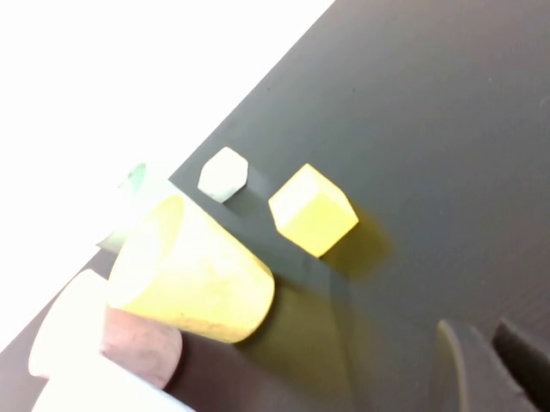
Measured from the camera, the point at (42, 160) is 621 mm away.
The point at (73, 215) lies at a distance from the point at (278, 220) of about 441 mm.
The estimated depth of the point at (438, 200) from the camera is 277 mm.
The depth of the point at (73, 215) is 674 mm.
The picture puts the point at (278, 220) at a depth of 316 mm.
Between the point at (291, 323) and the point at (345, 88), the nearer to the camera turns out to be the point at (291, 323).
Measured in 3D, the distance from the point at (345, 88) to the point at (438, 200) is 174 mm.
